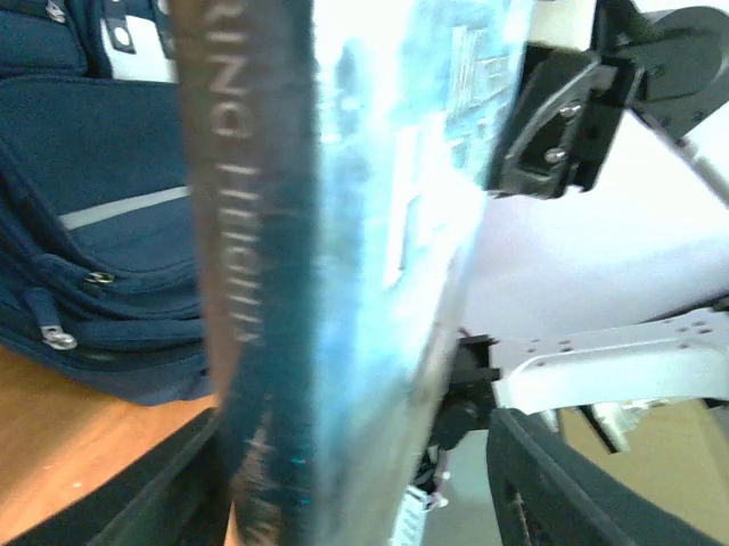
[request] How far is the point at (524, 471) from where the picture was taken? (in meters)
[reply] It's roughly 0.078 m from the lens.
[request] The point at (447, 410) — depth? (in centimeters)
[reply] About 41.0 cm from the camera.
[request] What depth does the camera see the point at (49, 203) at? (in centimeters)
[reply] The point at (49, 203) sits about 26.1 cm away.
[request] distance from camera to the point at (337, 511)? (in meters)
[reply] I'd say 0.080 m.
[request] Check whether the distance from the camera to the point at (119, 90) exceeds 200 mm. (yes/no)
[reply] Yes.
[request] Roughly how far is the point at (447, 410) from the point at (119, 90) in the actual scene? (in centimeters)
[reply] Approximately 38.6 cm.
